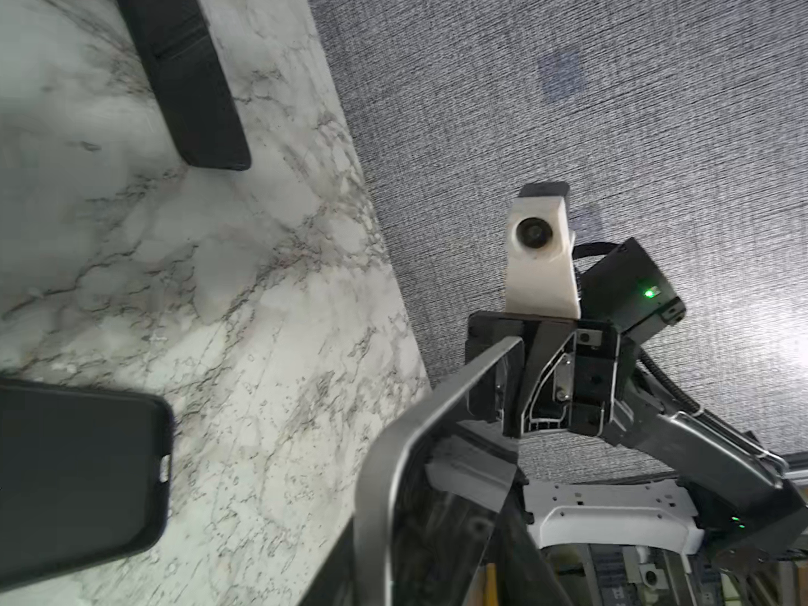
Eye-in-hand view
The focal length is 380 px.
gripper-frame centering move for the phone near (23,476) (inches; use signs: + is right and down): -6.6, 1.5
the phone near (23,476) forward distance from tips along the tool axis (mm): 53
